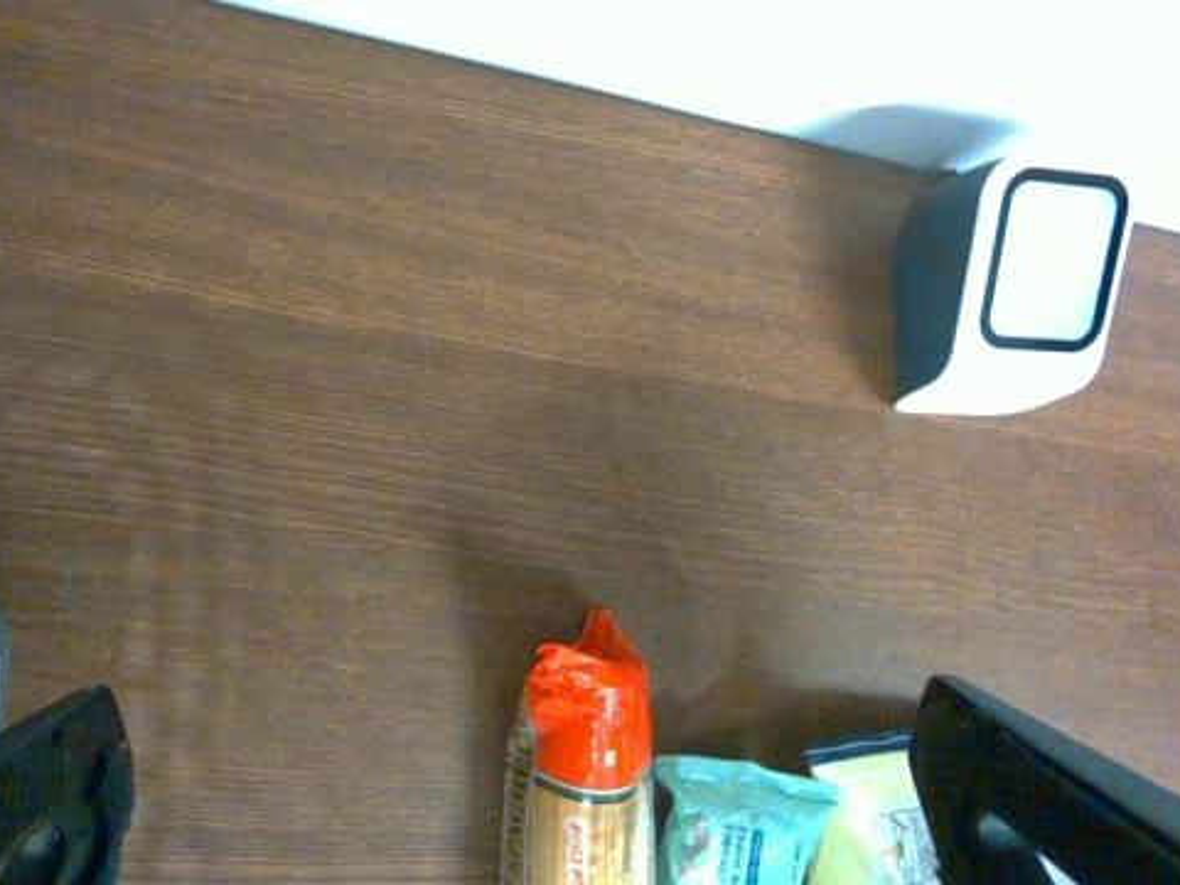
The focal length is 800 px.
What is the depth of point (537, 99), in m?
0.426
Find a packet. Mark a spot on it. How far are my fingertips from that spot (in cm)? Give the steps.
Where the fingertips would meet: pixel (519, 727), depth ≈ 9.5 cm
Packet: pixel (751, 812), depth ≈ 36.8 cm
Ahead = object depth - fingertip depth = 36.8 - 9.5 = 27.3 cm
Right of the fingertips ≈ 10.5 cm
Down from the fingertips ≈ 13.7 cm
Straight-line distance = √(ahead² + right² + down²) = √(27.3² + 10.5² + 13.7²) = 32.3 cm
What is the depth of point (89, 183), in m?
0.371
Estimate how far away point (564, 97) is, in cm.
42.9
